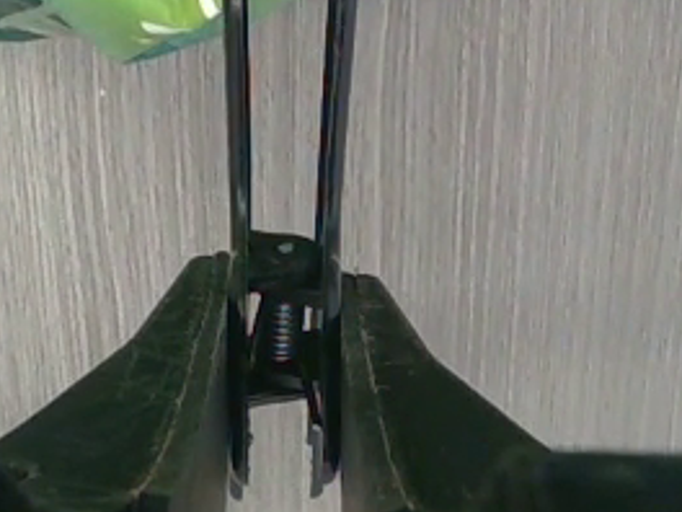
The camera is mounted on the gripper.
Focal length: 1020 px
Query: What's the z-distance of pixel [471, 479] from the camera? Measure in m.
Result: ~0.077 metres
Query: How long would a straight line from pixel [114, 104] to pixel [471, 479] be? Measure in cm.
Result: ~26.4 centimetres
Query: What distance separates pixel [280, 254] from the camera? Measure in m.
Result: ~0.136 metres
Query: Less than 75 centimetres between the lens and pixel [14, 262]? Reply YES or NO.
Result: YES
